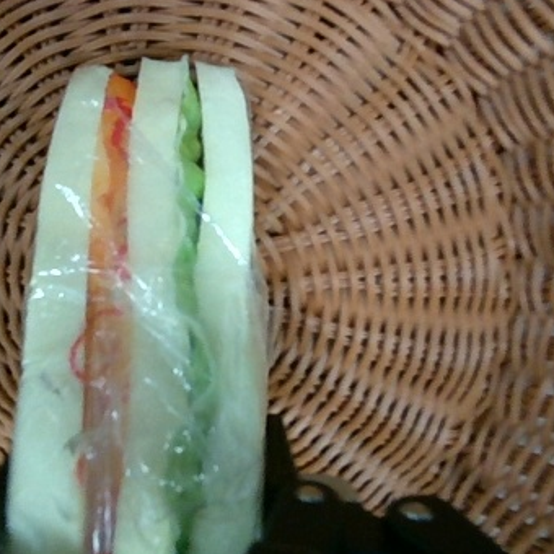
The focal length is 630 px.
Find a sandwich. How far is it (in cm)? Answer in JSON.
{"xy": [134, 478], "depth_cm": 11.9}
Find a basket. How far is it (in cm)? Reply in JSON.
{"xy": [504, 243], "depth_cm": 19.7}
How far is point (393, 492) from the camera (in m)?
0.210
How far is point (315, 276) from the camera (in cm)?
20.1
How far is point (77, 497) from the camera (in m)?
0.117
